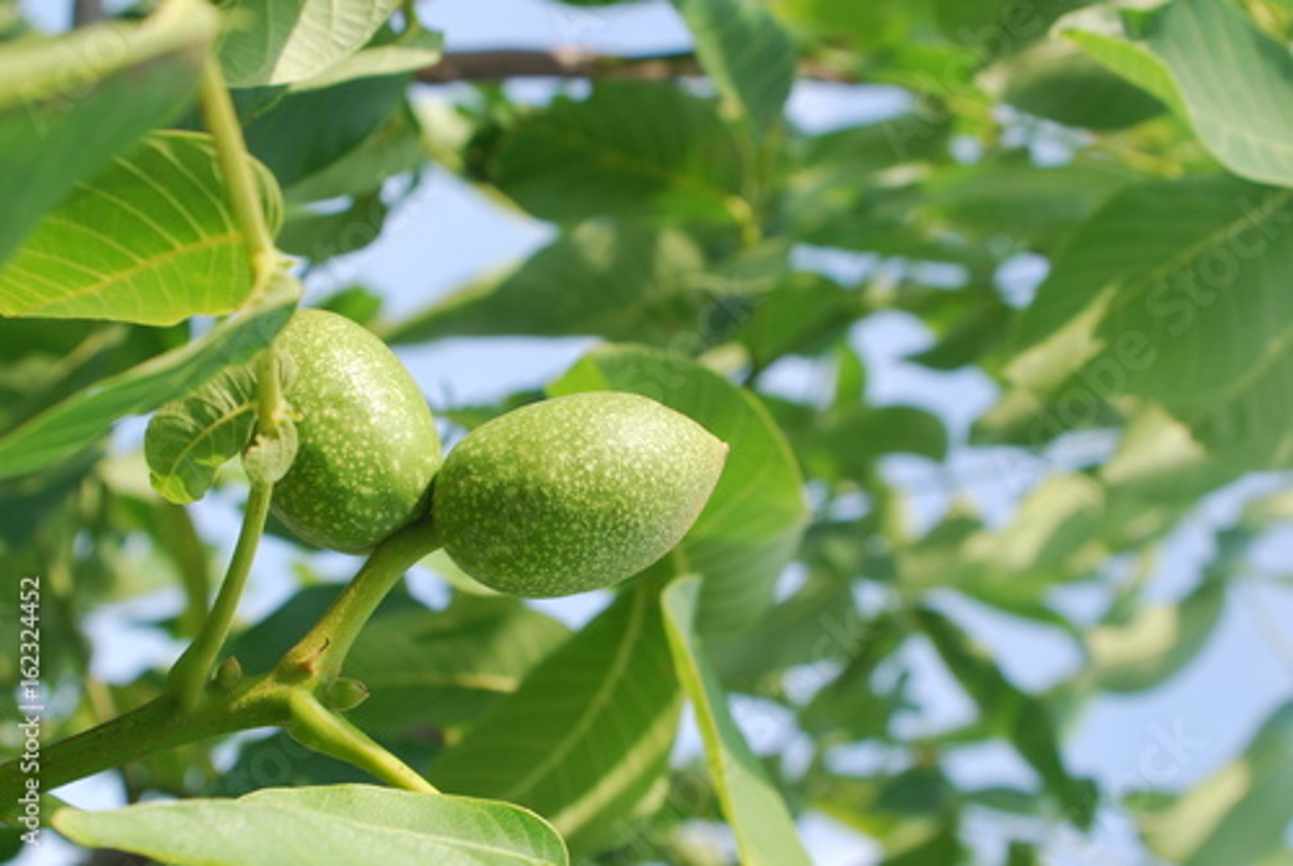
the green walnut @ (572, 492) ↔ the sunlit leaf @ (580, 727) distance	11.1 centimeters
the green leaf @ (577, 290) vs the green walnut @ (572, 492) farther	The green leaf
estimated 3D distance, the green leaf @ (577, 290) to the green stem @ (236, 171)	23.1 centimeters
the surface at (368, 497) compared to the sunlit leaf @ (580, 727), nearer	The surface at (368, 497)
depth at the green stem @ (236, 171)	29.3 centimeters
range delta the surface at (769, 202) minus the surface at (389, 479)	22.8 centimeters
the surface at (182, 461) depth from viewpoint	31.5 centimeters
